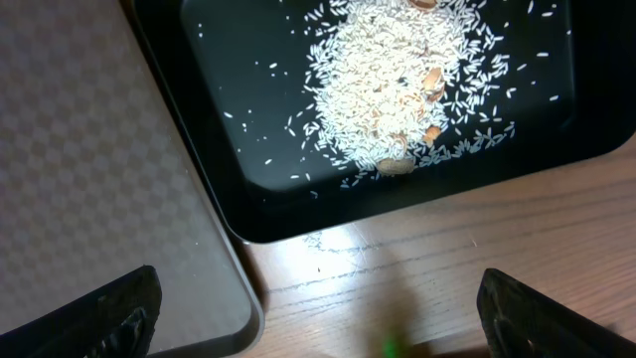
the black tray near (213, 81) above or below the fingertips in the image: above
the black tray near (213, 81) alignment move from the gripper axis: 7.6 centimetres to the left; 3.7 centimetres up
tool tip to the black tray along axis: 17.3 centimetres
